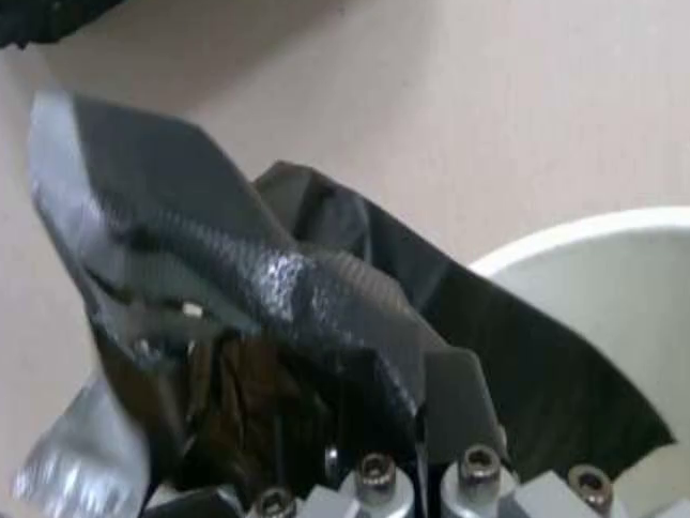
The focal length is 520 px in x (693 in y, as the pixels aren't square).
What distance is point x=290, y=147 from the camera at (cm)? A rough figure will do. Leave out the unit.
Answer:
41
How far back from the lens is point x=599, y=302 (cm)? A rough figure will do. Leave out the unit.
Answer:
22
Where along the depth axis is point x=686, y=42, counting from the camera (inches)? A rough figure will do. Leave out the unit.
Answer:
15
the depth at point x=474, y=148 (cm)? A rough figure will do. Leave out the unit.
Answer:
41
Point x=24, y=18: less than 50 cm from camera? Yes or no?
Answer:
Yes.
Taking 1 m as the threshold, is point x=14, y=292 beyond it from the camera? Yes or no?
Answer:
No.
